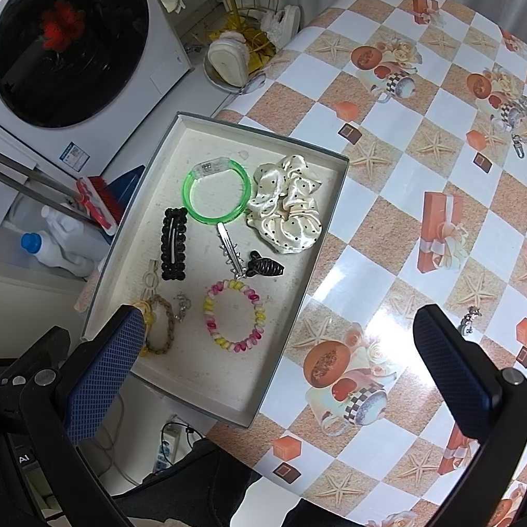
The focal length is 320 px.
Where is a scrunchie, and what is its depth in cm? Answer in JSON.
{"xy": [289, 206], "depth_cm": 32.1}
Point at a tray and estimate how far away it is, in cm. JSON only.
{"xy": [211, 406], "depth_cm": 28.2}
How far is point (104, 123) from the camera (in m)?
0.89
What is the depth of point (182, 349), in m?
0.31
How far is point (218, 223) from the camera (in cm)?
33.7
